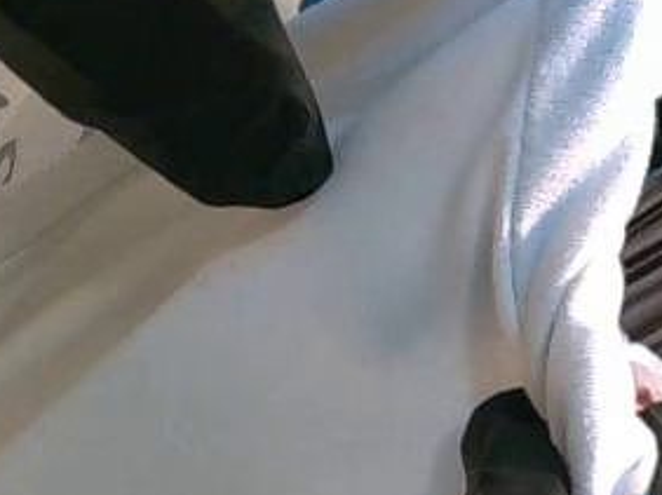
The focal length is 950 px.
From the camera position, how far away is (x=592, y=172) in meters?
0.10

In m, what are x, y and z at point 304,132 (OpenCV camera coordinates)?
(-0.003, -0.014, 0.122)

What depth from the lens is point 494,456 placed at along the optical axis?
7.8cm

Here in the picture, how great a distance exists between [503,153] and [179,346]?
53 millimetres

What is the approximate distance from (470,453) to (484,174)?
3.8cm

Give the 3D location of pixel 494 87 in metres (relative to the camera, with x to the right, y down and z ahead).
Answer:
(0.019, -0.018, 0.108)

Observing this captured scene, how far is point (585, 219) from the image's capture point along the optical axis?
0.317 ft

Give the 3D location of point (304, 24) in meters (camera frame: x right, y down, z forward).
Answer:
(-0.003, -0.028, 0.127)

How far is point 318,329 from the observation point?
12.0 cm

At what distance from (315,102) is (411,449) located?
4.6cm

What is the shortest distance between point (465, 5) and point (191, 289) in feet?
0.17

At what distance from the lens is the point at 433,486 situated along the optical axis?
0.330 feet

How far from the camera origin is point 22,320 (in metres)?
0.15

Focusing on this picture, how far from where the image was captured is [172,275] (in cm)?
13.5

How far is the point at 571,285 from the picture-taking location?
9.2 cm

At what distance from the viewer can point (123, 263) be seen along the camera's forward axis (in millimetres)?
140
